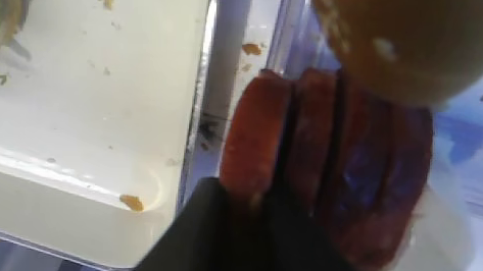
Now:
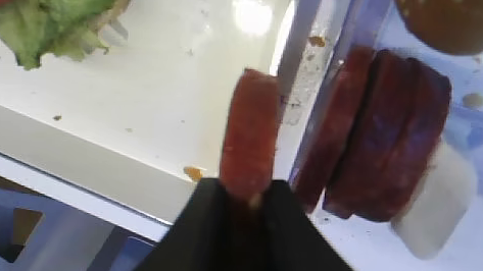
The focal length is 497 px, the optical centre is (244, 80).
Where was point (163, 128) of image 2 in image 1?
[91, 156]
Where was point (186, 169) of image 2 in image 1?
[123, 198]
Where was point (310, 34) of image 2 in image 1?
[243, 41]
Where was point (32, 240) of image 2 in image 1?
out of view
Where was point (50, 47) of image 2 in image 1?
out of view
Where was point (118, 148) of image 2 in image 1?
[44, 179]
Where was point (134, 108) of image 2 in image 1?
[54, 136]
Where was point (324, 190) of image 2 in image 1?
hidden
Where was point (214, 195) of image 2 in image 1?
on the gripper
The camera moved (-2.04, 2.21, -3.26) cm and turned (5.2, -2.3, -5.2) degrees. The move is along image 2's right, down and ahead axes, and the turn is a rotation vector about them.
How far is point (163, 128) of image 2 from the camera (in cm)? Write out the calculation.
In image 1: (91, 156)
Lens distortion: small
With the camera's turn undone = (91, 156) rotated by (-5.2, 2.3, 5.2) degrees = (102, 188)
Disparity in x = 102 - 163 = -61 px
Pixels from centre = 102 - 244 = -142 px
Depth = (focal length · move right - pixels from centre · move ahead) / disparity = (497 · (-2.04) - (-142) · (-3.26)) / (-61) = (-1013.88 - 462.92) / (-61) = -1476.8 / (-61) = 24.2 cm
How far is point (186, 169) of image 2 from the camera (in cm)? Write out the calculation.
In image 1: (123, 198)
Lens distortion: small
With the camera's turn undone = (123, 198) rotated by (-5.2, 2.3, 5.2) degrees = (129, 235)
Disparity in y = 235 - 169 = 66 px
Pixels from centre = 235 - 80 = 155 px
Depth = (focal length · move down - pixels from centre · move ahead) / disparity = (497 · 2.21 - 155 · (-3.26)) / 66 = (1098.37 - (-505.3)) / 66 = 1603.67 / 66 = 24.3 cm
